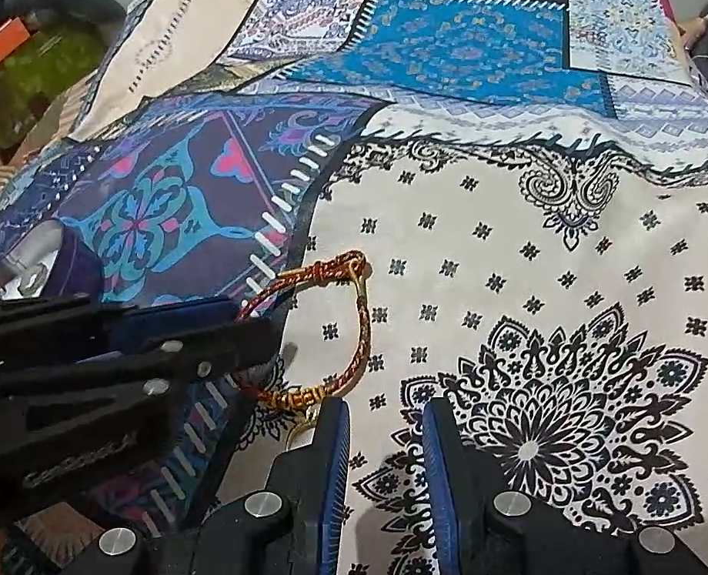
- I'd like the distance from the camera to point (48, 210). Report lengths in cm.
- Somewhere near 28.3 cm.
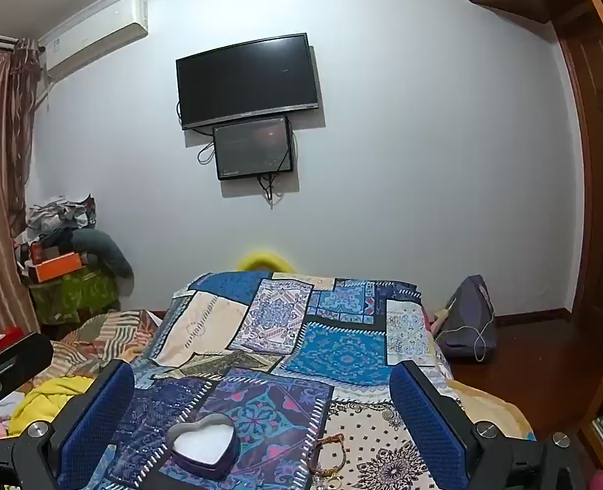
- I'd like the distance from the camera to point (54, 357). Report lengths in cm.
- Somewhere near 78.6 cm.
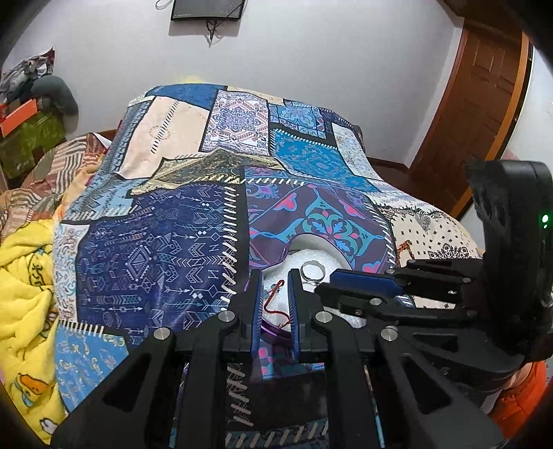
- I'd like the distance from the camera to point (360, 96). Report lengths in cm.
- Somewhere near 135.2 cm.
